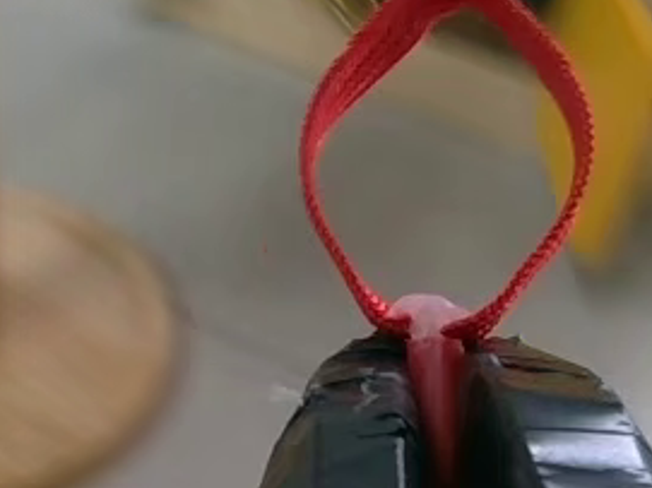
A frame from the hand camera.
<question>Depth of the spot at pixel x=301, y=436 from the viewer? (in inches) Number only.</question>
<answer>2.9</answer>
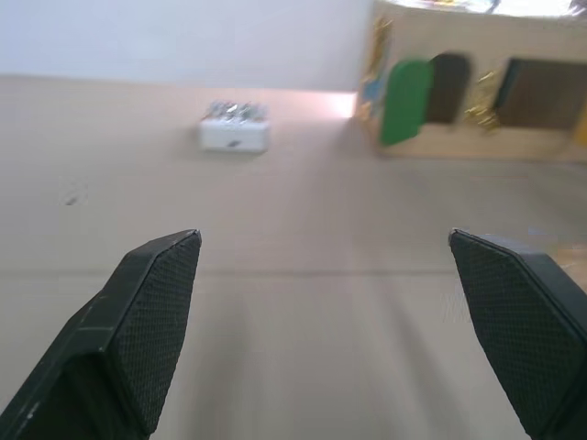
<question>Depth of the spot at pixel x=257, y=115 from the viewer? (in inches) Number only.</question>
<answer>14.1</answer>
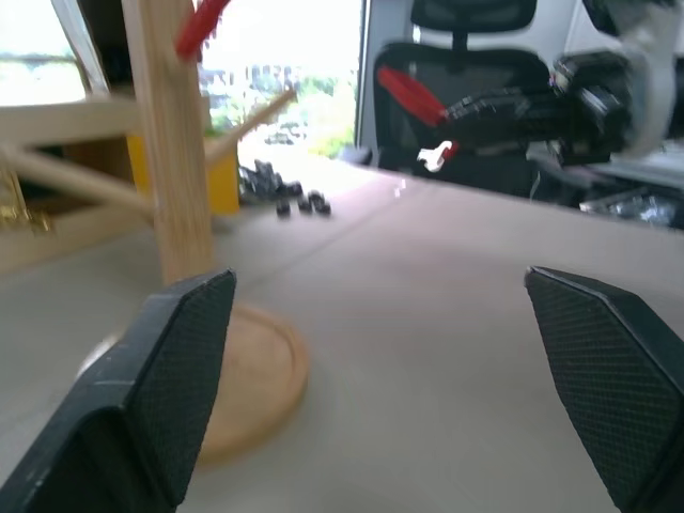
<question>Depth of the spot at pixel x=510, y=140 from the viewer? (in inches) Number only.</question>
<answer>10.6</answer>
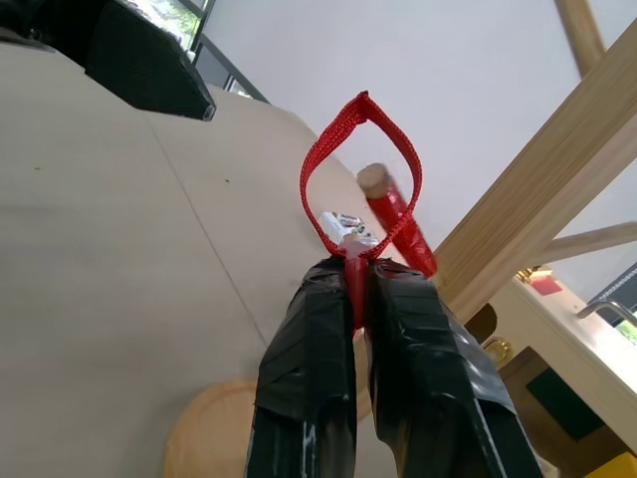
<question>Depth of the spot at pixel x=586, y=194 from the viewer? (in inches) Number only.</question>
<answer>5.5</answer>
